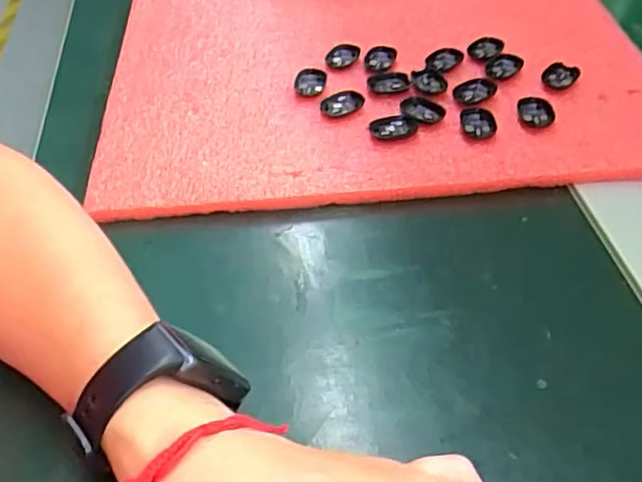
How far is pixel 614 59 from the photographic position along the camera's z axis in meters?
0.429

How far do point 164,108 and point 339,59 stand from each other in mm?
120

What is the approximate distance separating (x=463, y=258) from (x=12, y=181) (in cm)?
21.5

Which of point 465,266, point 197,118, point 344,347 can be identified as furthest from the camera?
point 197,118

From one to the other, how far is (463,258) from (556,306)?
0.161ft

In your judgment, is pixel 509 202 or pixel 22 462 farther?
pixel 509 202

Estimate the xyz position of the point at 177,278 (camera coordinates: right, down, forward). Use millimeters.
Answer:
(-71, 19, 317)

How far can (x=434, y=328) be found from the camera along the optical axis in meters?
0.293

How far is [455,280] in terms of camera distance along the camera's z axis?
311 millimetres

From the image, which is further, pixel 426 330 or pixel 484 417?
pixel 426 330

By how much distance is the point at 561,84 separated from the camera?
0.407 metres

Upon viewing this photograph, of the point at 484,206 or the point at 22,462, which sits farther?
the point at 484,206

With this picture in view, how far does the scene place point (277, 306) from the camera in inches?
11.94

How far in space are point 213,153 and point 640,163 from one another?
0.239 m

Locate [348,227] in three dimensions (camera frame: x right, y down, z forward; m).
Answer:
(0.015, -0.007, 0.340)

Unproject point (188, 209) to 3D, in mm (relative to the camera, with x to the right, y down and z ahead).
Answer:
(-70, -16, 339)

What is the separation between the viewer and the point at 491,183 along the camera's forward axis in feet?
1.142

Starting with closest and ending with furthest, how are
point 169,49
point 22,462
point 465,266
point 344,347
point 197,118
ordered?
point 22,462
point 344,347
point 465,266
point 197,118
point 169,49

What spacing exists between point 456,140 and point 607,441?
0.182 meters

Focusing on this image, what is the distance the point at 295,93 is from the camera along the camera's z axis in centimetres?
40.4

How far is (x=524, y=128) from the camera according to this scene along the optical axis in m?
0.375

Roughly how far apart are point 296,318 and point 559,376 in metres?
0.118

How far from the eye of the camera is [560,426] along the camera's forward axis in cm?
26.1
